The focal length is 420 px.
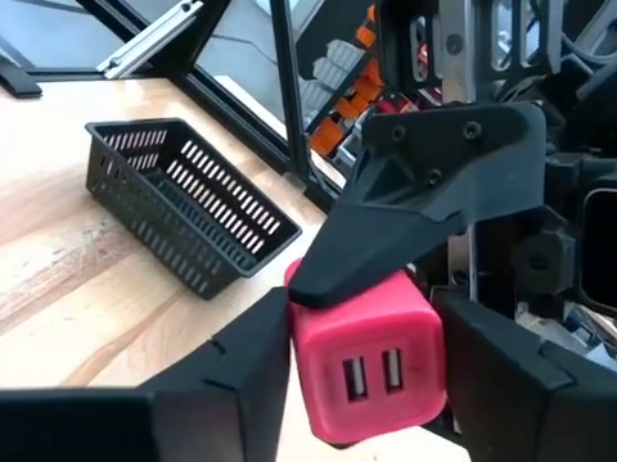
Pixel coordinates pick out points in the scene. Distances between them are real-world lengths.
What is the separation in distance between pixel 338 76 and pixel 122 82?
7.067ft

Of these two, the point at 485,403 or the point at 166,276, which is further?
the point at 166,276

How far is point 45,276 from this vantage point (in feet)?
0.81

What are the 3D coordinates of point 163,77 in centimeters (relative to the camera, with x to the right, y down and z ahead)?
(-19.2, -20.4, 55.7)

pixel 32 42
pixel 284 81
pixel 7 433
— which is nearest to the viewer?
pixel 7 433

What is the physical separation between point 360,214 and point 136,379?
0.19 meters

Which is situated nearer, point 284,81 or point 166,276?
point 166,276

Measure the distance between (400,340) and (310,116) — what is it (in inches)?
103.58

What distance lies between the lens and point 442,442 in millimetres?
366

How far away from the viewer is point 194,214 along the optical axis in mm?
377

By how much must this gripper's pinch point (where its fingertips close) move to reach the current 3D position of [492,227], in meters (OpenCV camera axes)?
(0.051, -0.020, 0.036)

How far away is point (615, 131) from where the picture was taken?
0.551ft

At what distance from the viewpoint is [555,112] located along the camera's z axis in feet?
0.59

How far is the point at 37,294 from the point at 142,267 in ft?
0.23

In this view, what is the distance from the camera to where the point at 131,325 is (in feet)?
0.85

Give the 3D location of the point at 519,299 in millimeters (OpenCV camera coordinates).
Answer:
(77, 25, 147)

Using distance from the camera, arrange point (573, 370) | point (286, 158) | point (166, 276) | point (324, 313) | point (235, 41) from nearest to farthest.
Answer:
point (573, 370) < point (324, 313) < point (166, 276) < point (286, 158) < point (235, 41)

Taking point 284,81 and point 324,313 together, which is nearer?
point 324,313

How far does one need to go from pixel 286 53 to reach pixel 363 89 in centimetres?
204.3

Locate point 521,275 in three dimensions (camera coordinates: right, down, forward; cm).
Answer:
(7.6, 1.6, 14.5)

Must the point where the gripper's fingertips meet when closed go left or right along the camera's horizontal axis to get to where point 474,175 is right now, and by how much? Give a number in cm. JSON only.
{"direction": "right", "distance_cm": 3.2}

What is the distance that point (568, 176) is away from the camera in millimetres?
140

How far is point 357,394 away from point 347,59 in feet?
8.42

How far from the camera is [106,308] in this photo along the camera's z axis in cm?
25.8

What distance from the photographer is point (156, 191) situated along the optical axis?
0.918 ft

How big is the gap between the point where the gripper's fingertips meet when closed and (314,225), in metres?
0.41

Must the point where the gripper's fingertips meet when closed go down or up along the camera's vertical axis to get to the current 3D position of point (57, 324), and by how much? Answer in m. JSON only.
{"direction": "down", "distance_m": 0.032}
